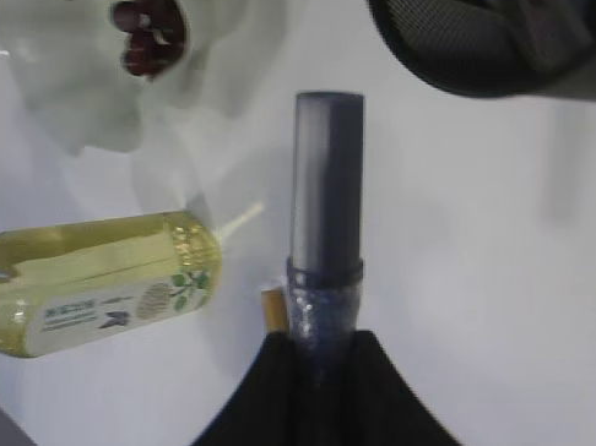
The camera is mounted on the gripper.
Is it the case that the point at column 36, row 112 lies farther from the camera than the point at column 530, row 77?
[A] No
[B] Yes
[B]
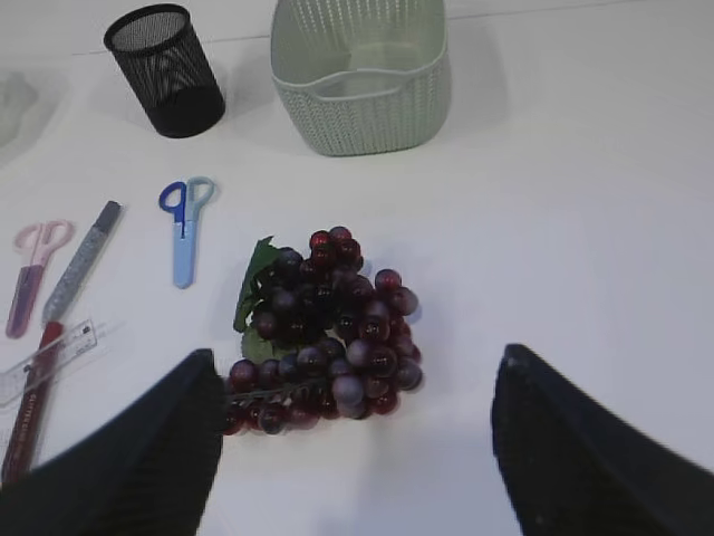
Is it the case that the point at column 532, row 259 lies farther from the camera than the point at column 426, row 487?
[A] No
[B] Yes
[B]
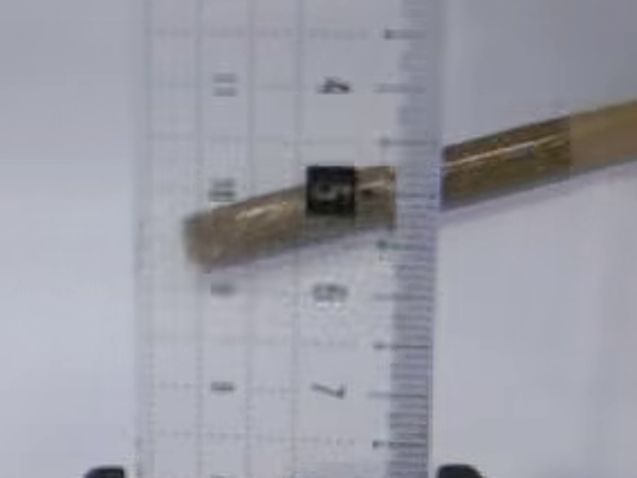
Is it the case that the point at column 225, row 46 lies farther from the camera than the point at column 75, row 43?
[A] No
[B] Yes
[A]
